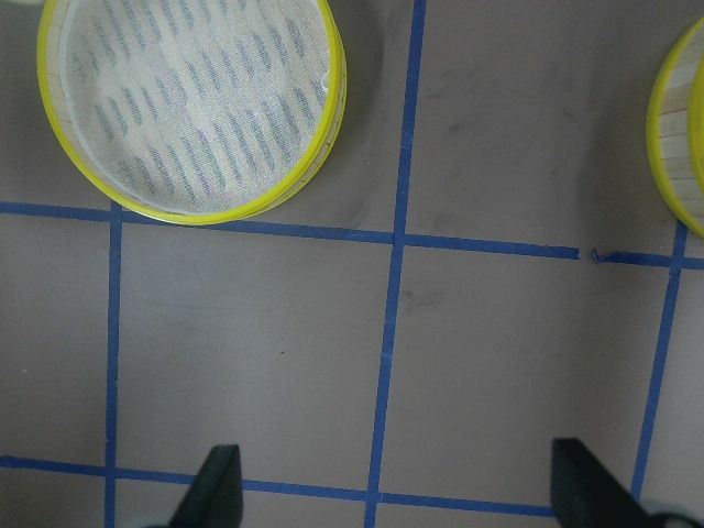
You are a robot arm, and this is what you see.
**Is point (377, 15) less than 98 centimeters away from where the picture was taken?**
Yes

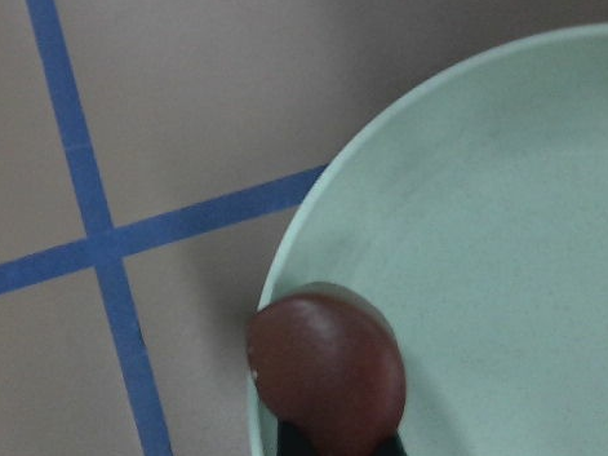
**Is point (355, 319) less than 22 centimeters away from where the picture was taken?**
Yes

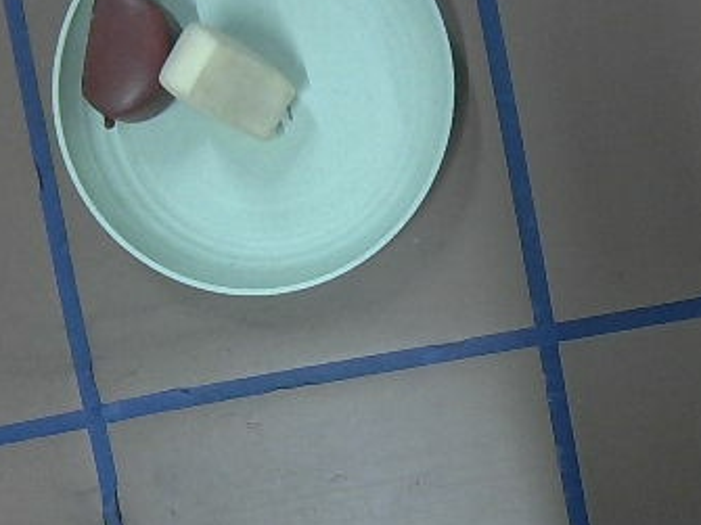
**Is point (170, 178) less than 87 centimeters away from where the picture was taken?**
Yes

